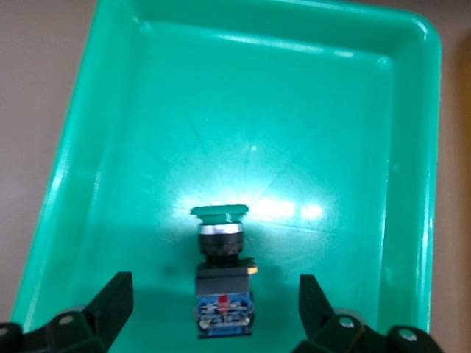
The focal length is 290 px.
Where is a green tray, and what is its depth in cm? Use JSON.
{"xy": [291, 109], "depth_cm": 22.0}
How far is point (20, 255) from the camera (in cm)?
19.9
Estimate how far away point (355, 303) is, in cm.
19.6
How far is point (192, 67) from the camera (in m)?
0.22
